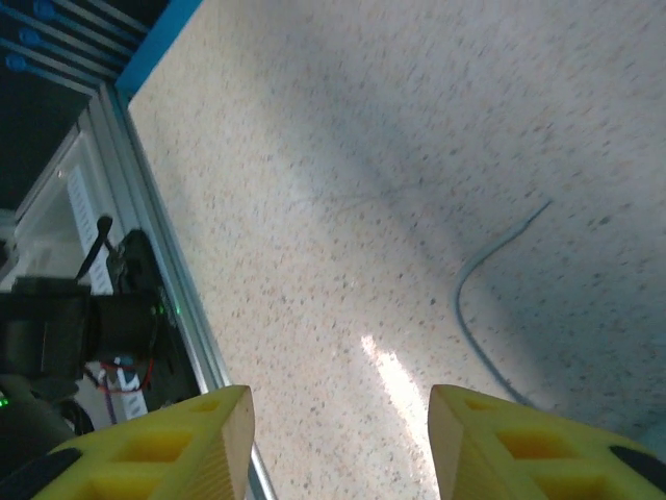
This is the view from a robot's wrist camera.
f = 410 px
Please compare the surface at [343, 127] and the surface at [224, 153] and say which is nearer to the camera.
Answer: the surface at [343, 127]
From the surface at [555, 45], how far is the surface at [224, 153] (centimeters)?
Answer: about 27.4 cm
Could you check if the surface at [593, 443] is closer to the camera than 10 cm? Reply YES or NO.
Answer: YES
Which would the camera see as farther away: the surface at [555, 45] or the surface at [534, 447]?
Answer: the surface at [555, 45]
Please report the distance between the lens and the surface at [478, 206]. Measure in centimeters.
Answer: about 25.1 cm
